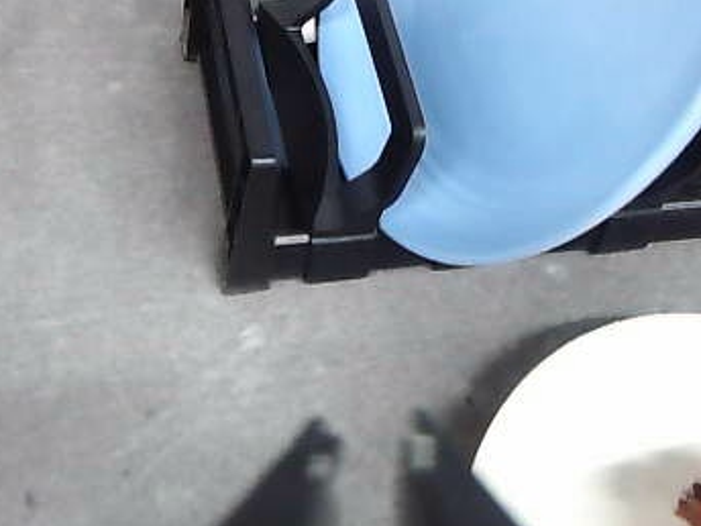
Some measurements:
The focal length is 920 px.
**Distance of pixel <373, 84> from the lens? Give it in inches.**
Relative to the camera, pixel <373, 84> sits at a depth of 13.7 inches.

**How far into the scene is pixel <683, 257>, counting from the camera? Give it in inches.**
Looking through the camera, pixel <683, 257> is about 15.0 inches away.

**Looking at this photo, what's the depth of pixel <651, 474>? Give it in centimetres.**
From the lens, pixel <651, 474> is about 33.2 centimetres away.

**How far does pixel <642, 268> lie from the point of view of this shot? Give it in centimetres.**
Pixel <642, 268> sits 37.6 centimetres from the camera.

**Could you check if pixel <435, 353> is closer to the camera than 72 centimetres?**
Yep.

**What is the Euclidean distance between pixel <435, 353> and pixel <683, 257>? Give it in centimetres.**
From pixel <435, 353> to pixel <683, 257> it is 12.2 centimetres.

